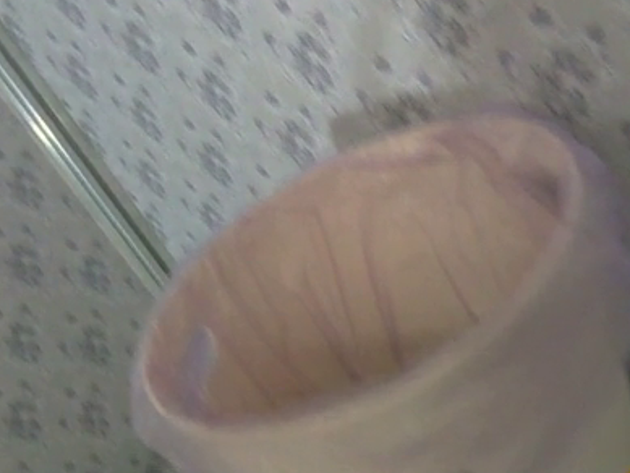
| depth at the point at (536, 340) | 25.0 centimetres |
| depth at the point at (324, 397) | 51.0 centimetres |
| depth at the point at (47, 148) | 72.3 centimetres |
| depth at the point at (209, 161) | 63.8 centimetres |
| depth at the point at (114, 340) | 77.2 centimetres |
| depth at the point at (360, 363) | 52.4 centimetres |
